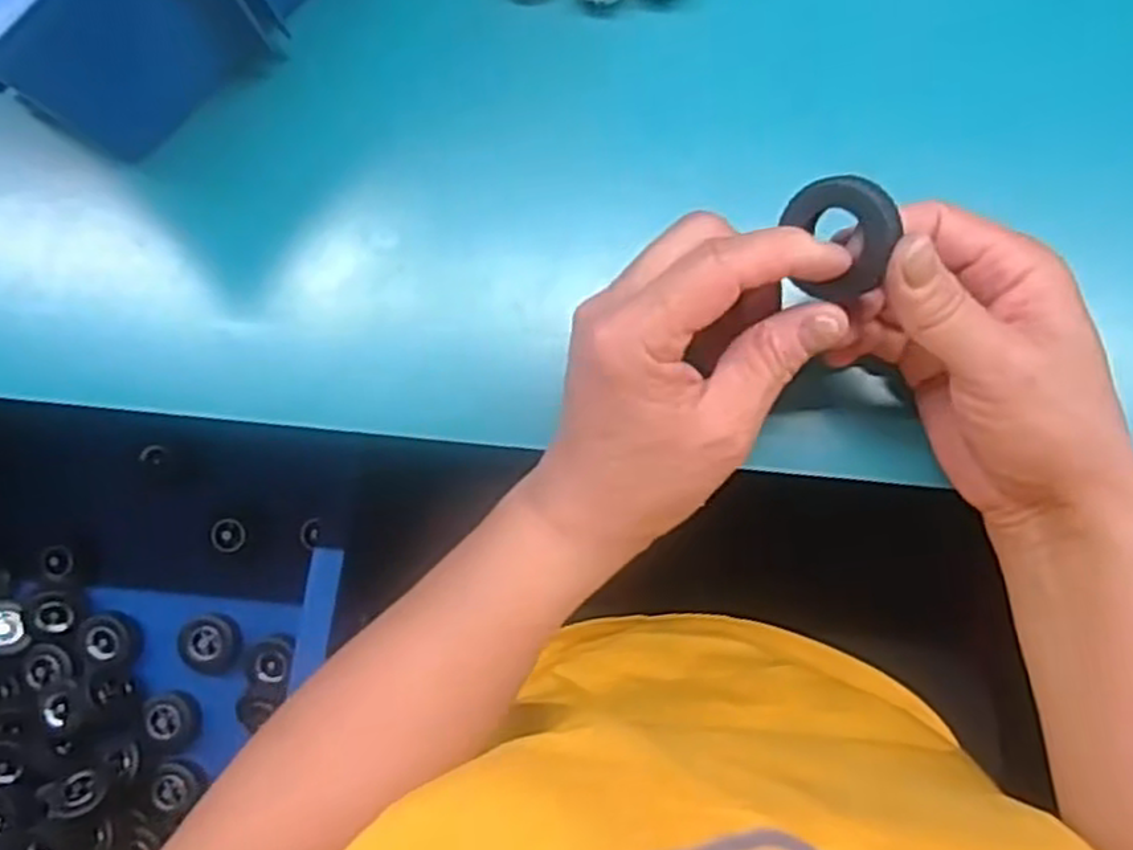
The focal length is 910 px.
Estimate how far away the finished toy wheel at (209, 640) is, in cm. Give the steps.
Edges: (178, 644), (241, 644)
Real size ≈ 4.1 cm
Size in pixels = 241 − 178 = 63 px
Depth = focal length × real size / size in pixels = 910 × 4.1 / 63 = 59.2 cm
